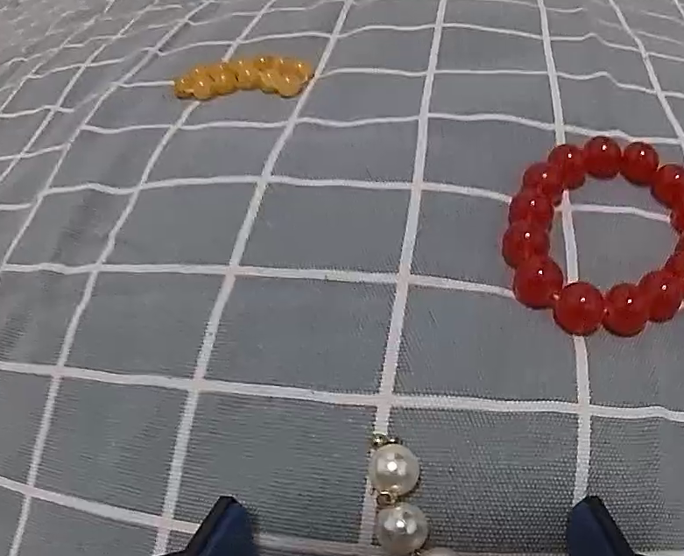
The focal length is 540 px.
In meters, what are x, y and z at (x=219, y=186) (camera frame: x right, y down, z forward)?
(-0.042, -0.032, 0.182)

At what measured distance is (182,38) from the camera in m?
0.27

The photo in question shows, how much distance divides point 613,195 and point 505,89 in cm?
6.4

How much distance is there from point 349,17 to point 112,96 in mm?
122

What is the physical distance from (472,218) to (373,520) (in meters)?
0.09

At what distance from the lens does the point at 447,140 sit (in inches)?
7.16

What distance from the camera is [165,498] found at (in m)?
0.12

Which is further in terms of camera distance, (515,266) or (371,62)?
(371,62)

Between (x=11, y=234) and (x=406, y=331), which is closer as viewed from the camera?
(x=406, y=331)

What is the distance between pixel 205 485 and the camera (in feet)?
0.41

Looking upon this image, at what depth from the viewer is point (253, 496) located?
0.12m

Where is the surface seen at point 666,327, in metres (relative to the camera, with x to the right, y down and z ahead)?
(0.090, 0.011, 0.130)

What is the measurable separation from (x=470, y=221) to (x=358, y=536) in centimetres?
9.6

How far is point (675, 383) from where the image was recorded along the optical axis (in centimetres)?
12.1

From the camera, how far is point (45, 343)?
0.514 ft

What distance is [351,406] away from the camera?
130 mm

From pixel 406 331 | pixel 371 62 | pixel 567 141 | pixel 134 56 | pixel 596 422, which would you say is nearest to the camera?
pixel 596 422

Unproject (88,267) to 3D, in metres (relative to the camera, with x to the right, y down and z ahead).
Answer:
(-0.087, -0.006, 0.171)

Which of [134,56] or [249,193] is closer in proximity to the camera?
[249,193]

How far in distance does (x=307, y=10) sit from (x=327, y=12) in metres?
0.01

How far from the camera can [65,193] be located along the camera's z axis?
0.20m

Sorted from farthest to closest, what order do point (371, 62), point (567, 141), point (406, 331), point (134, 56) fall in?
point (134, 56)
point (371, 62)
point (567, 141)
point (406, 331)
